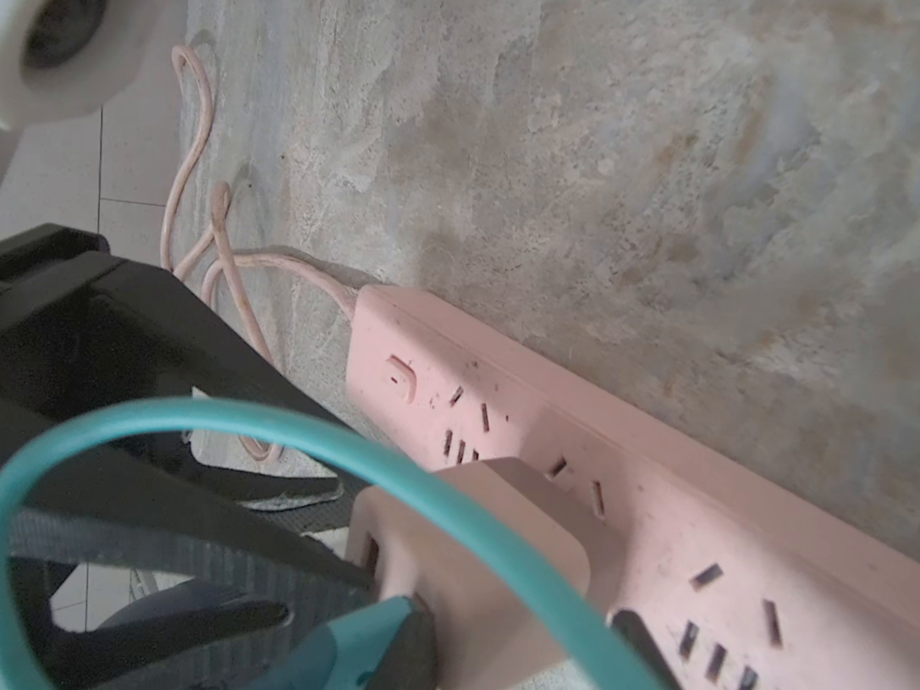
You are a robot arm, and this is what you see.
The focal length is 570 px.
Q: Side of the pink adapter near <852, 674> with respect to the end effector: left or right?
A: Right.
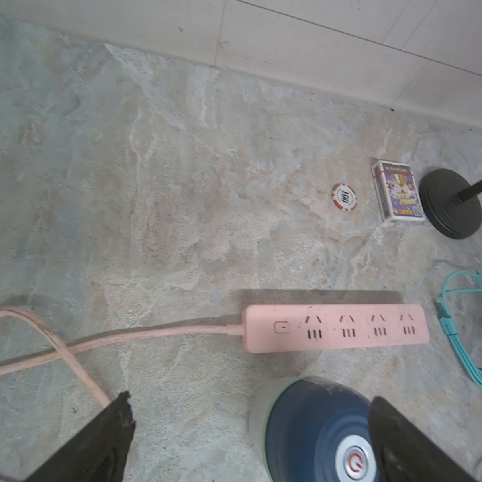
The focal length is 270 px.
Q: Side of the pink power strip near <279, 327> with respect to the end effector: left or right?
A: Right.
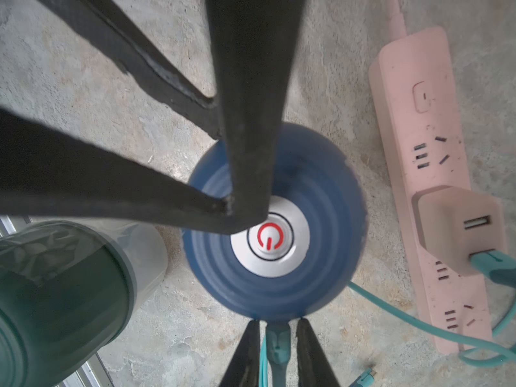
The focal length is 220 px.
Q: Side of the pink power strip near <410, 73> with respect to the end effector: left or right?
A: Right.
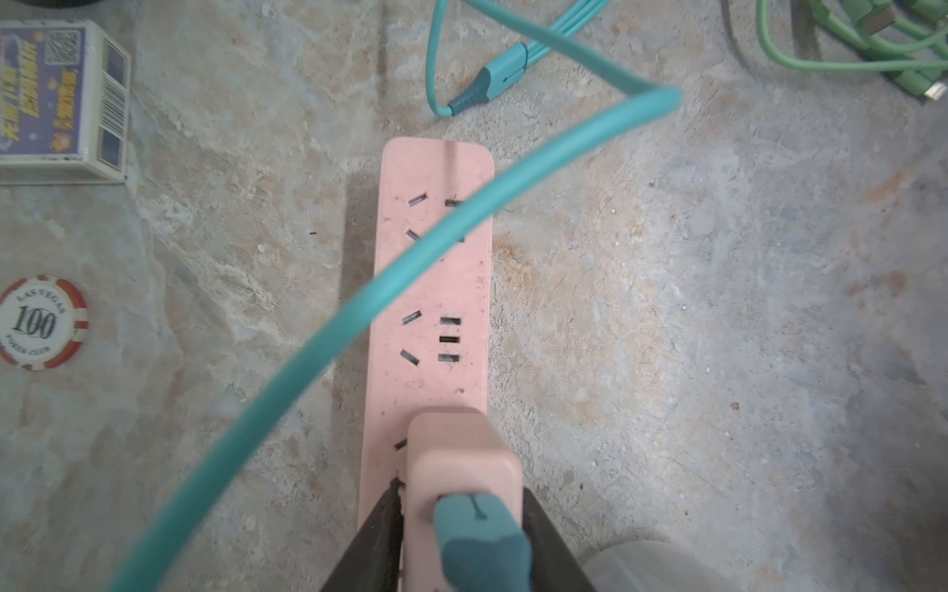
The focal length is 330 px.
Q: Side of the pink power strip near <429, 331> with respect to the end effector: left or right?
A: Left.
